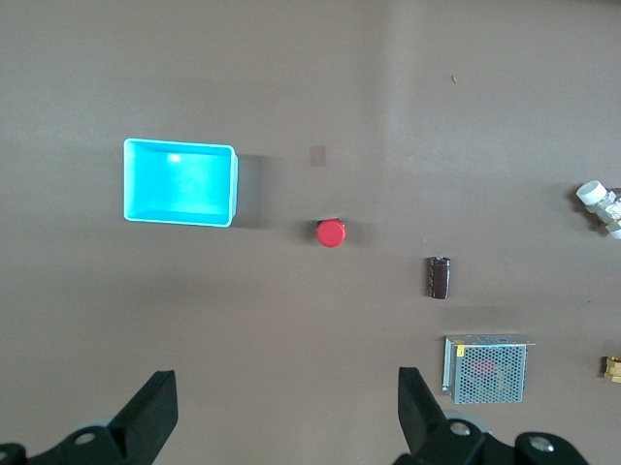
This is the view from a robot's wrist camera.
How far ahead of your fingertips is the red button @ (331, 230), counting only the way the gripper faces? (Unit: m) Estimated 0.346m.
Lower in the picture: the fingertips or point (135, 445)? Point (135, 445) is lower in the picture.
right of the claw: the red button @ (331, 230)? yes
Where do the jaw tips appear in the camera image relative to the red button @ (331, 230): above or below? In the camera image, the jaw tips are below the red button @ (331, 230).
